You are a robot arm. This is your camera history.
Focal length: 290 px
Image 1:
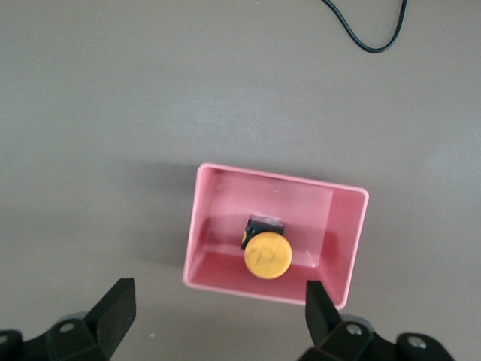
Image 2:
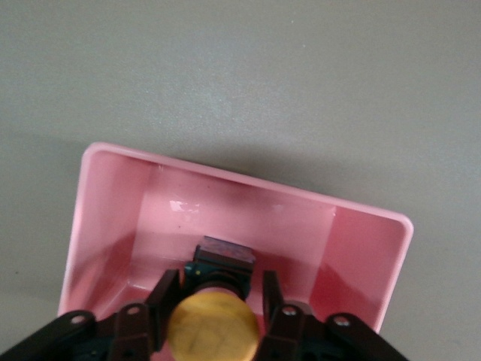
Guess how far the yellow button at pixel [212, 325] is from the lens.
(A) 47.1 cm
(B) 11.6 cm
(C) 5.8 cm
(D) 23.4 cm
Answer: (B)
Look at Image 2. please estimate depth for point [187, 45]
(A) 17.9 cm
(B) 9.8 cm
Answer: (A)
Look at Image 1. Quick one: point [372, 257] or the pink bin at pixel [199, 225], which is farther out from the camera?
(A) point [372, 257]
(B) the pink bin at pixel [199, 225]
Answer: (A)
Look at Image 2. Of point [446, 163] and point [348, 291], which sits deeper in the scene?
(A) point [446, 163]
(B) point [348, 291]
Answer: (A)
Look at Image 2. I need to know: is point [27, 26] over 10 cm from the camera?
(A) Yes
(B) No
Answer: (A)
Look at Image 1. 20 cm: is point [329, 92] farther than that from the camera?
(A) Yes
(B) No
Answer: (A)
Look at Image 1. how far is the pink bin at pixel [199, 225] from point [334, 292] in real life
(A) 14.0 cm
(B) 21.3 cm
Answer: (A)
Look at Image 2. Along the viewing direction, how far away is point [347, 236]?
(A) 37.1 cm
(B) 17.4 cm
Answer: (B)
